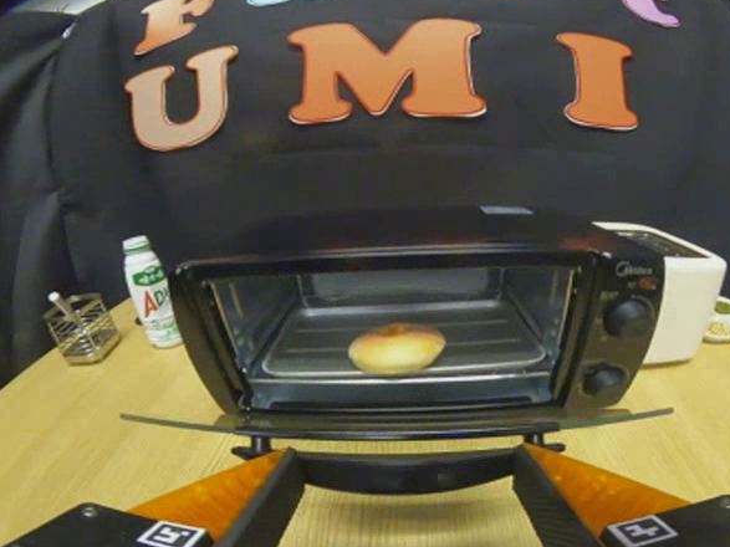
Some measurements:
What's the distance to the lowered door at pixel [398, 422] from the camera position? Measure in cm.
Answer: 32.3cm.
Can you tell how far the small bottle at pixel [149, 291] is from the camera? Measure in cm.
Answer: 51.6cm.
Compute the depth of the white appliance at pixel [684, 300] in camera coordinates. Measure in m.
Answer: 0.342m.
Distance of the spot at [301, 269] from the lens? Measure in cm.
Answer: 28.1cm.
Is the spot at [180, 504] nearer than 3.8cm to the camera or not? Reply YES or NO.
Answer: NO.
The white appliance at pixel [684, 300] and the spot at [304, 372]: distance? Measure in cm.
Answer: 40.4cm.
